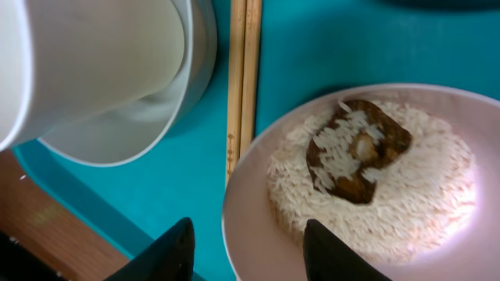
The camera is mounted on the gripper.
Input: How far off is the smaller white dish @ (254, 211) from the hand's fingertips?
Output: around 2.7cm
